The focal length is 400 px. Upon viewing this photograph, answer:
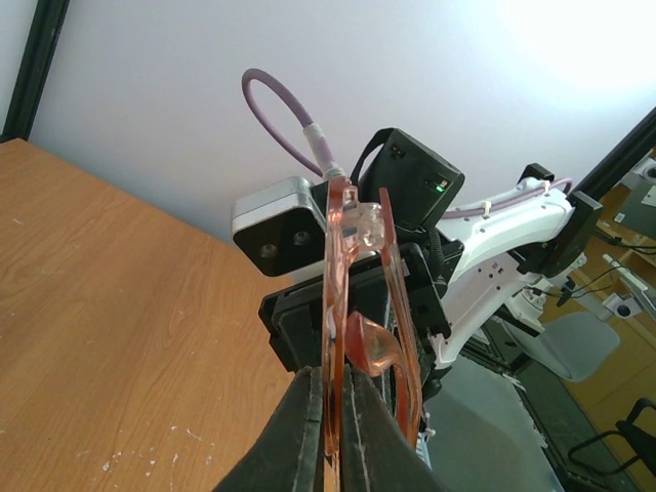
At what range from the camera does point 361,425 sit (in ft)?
0.214

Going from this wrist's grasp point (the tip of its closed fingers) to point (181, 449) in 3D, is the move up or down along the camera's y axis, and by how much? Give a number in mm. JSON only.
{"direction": "down", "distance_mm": 187}

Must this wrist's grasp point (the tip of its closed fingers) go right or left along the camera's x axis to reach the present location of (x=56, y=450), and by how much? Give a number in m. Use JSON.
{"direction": "left", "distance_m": 0.251}

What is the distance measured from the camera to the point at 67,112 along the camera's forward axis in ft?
2.427

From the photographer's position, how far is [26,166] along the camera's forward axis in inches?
25.53

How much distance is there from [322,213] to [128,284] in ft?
1.592

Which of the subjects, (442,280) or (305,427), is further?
(442,280)

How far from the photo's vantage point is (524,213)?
41.3 cm

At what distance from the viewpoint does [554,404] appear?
2.838 metres

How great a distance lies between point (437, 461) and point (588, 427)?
2954mm

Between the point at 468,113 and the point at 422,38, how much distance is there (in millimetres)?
164

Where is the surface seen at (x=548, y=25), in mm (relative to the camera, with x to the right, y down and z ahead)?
(390, -386, 690)

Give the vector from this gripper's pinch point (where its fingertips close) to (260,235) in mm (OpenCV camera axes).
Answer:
(-31, -40, 93)

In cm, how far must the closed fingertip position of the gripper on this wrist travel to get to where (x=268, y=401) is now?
50.2

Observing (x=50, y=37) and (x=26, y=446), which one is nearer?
(x=26, y=446)

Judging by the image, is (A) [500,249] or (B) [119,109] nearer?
(A) [500,249]

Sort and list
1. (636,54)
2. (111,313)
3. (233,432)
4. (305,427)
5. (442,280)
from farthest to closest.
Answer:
(636,54) → (111,313) → (233,432) → (442,280) → (305,427)

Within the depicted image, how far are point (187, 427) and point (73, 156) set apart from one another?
60.1cm

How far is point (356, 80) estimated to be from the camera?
0.729 meters

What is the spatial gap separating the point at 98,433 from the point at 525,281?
0.515m

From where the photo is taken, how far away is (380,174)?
272 millimetres

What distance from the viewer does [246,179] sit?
81.1 centimetres

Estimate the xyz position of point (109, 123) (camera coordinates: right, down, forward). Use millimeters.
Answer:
(-407, -234, 752)

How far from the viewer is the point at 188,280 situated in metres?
0.658

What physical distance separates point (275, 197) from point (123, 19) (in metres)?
0.683

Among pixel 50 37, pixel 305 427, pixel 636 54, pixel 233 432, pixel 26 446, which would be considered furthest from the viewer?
pixel 636 54

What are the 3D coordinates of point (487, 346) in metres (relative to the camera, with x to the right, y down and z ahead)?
(0.469, 0.287, 1.151)
